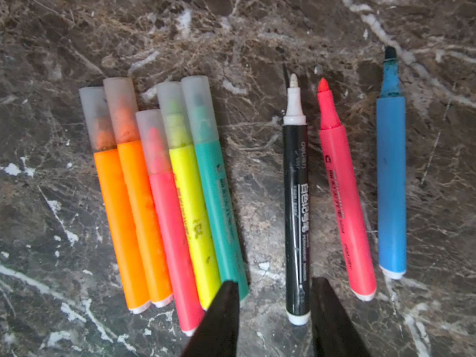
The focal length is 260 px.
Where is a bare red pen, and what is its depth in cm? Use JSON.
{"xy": [336, 151], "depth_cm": 14.5}
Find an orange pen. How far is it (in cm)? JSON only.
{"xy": [118, 86], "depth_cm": 15.2}
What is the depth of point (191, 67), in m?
0.160
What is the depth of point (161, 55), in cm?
16.0
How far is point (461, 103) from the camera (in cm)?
15.1
